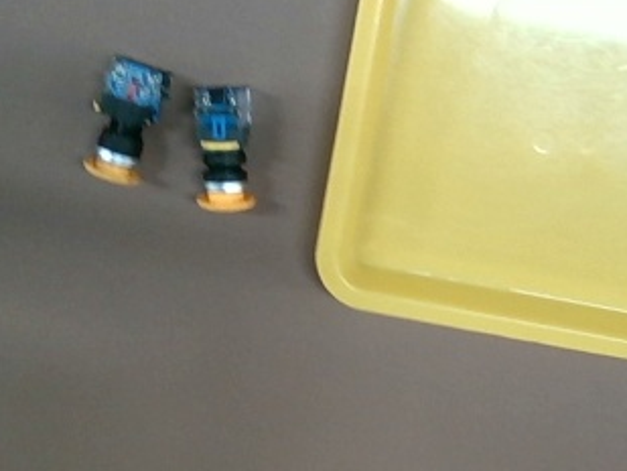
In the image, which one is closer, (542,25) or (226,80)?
(542,25)

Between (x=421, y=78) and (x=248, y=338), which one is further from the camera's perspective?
(x=248, y=338)

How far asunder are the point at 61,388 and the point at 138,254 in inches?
5.00

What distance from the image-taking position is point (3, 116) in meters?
0.559

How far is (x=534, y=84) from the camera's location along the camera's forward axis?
0.512 meters

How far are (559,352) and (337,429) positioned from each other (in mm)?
174

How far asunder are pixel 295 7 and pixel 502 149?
166mm

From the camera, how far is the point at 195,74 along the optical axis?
0.537 m

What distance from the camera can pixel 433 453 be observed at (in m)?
0.586

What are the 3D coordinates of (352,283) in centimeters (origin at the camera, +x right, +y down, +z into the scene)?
(2.7, 3.3, 53.5)

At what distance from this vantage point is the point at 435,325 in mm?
561

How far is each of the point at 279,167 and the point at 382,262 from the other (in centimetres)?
9.8

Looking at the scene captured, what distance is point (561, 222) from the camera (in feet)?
1.748

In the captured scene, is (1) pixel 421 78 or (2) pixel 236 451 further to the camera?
(2) pixel 236 451

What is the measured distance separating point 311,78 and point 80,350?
26.7cm

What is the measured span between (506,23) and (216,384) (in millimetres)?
329

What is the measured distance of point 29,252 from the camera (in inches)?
22.91

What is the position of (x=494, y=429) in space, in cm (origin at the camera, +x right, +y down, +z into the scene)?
(13.5, 14.5, 57.6)

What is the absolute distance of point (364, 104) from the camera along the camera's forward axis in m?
0.498

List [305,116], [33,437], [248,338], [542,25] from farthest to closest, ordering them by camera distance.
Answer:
[33,437] → [248,338] → [305,116] → [542,25]

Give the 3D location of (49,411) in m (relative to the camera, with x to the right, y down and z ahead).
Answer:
(-0.203, 0.136, 0.612)

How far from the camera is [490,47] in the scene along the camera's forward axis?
1.671 feet

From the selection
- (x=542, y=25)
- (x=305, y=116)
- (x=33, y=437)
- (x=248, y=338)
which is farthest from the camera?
(x=33, y=437)
